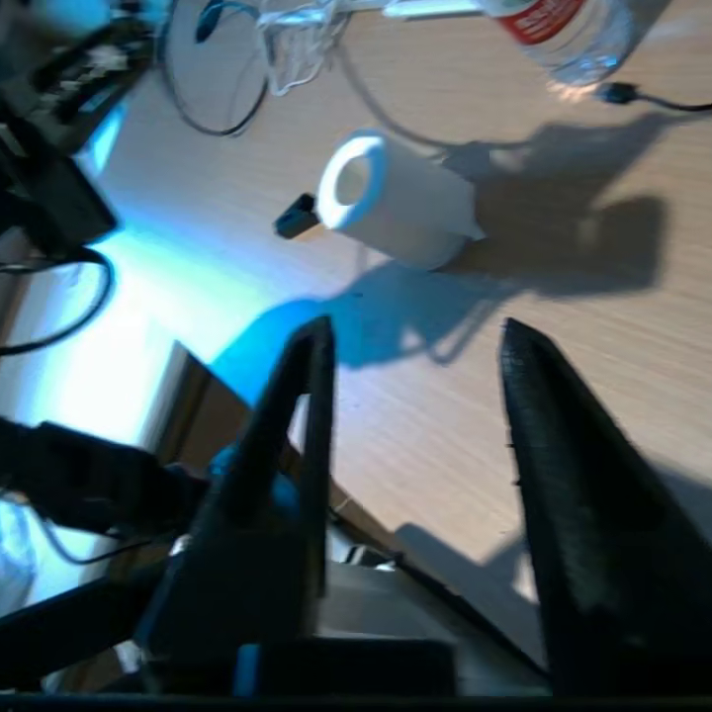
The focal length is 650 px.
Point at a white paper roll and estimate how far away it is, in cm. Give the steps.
Position in the image: (391, 201)
Edges: (380, 250), (426, 159)
Apparent span = √((426 - 380)² + (250 - 159)²) = 102 px
Physical span ≈ 7.3 cm
Depth = focal length × physical span / apparent span = 650 × 7.3 / 102 = 46.5 cm
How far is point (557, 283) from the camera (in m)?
0.44
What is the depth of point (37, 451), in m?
0.58
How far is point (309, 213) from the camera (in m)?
0.64
